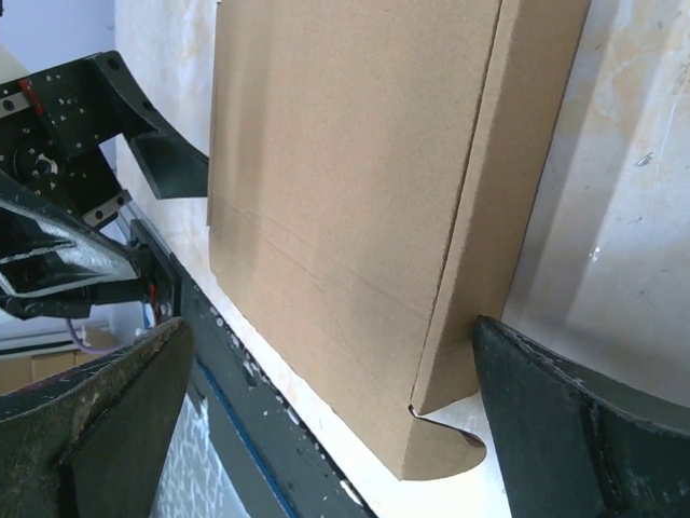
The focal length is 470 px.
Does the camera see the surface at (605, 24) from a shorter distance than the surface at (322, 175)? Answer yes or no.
Yes
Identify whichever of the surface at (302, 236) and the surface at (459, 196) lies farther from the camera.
The surface at (302, 236), it's more distant.
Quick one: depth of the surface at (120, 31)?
The camera is 61.4 cm from the surface at (120, 31).
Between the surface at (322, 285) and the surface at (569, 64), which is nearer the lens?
I'd say the surface at (569, 64).
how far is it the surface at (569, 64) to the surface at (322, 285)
About 11.3 cm.
